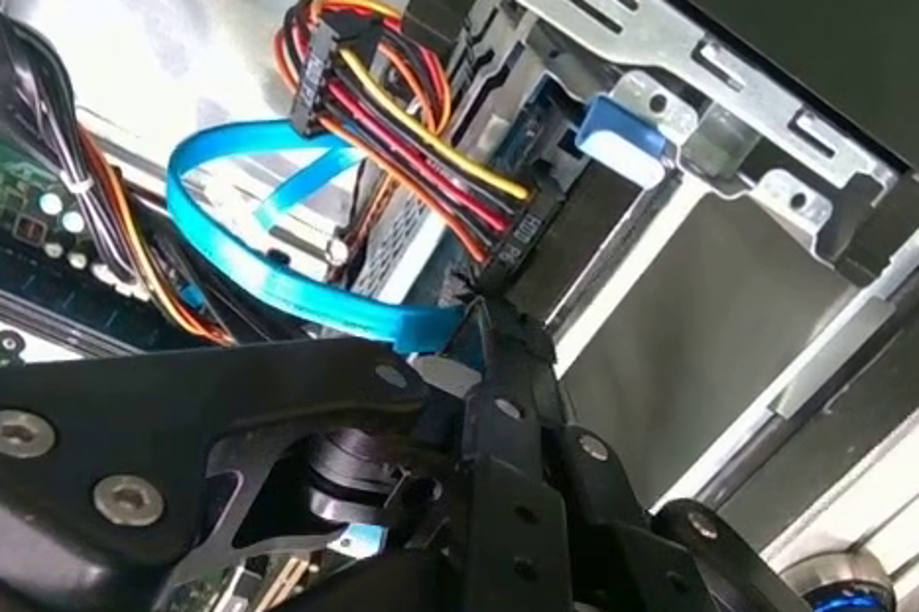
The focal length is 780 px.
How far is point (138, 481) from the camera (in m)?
0.08
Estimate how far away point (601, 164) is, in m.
0.15
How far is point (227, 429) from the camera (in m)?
0.09
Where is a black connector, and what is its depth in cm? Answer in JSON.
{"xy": [343, 30], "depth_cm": 14.2}
